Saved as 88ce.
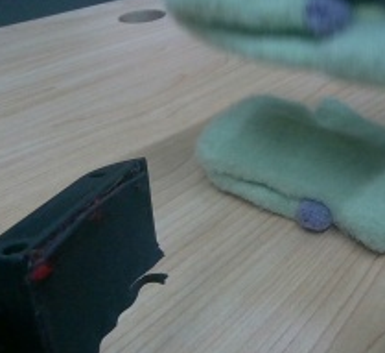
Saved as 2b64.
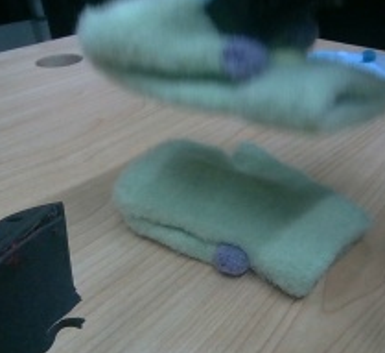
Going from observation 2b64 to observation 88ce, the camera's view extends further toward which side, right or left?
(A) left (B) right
(A) left
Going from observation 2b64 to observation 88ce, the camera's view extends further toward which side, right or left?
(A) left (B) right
(A) left
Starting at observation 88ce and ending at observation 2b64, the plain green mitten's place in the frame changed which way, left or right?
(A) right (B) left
(B) left
